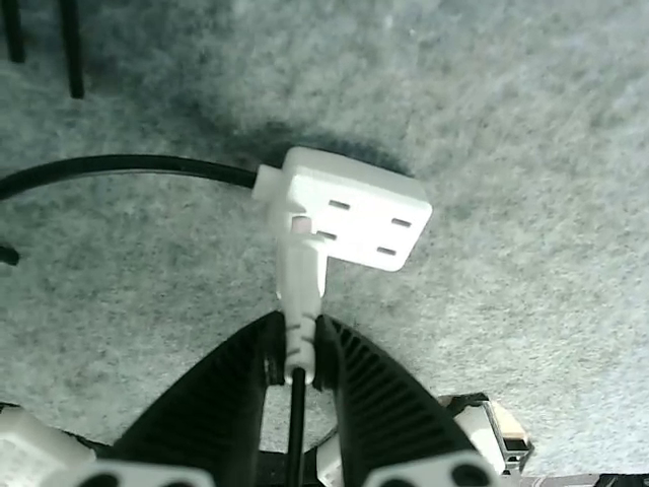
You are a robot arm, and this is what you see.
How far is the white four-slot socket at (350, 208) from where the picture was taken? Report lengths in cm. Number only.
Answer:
14.3
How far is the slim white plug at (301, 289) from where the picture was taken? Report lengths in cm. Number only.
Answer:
12.6
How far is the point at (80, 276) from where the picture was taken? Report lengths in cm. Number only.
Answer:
17.3
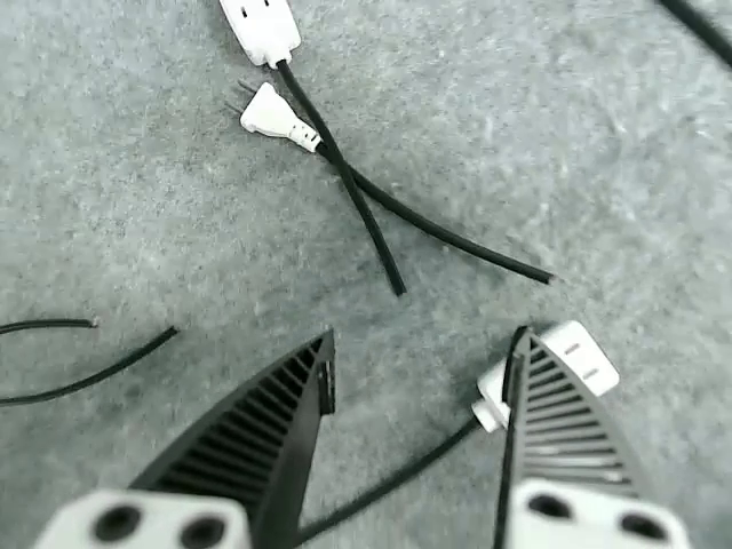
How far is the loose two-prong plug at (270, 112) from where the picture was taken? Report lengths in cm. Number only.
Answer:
24.9
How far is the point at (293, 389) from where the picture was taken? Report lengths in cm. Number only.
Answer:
11.4
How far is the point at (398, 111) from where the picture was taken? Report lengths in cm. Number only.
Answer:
25.1
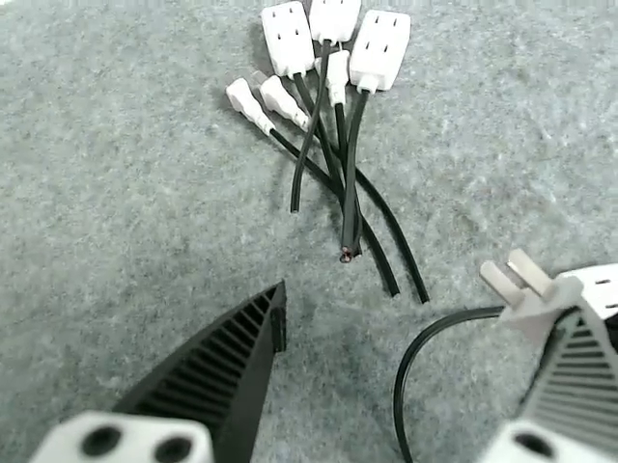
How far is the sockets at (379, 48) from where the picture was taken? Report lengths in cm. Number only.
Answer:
26.6
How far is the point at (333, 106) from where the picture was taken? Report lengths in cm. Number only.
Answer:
26.6
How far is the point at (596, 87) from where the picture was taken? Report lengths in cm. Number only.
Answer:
25.8
